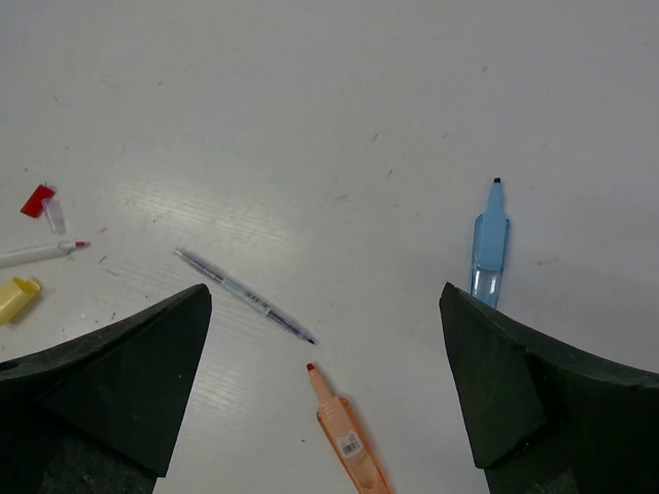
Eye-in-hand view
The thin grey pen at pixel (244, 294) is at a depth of 34.1 cm.
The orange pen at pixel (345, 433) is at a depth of 30.8 cm.
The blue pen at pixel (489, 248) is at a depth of 32.6 cm.
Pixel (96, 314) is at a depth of 35.2 cm.
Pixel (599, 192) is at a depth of 33.7 cm.
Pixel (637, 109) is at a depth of 34.7 cm.
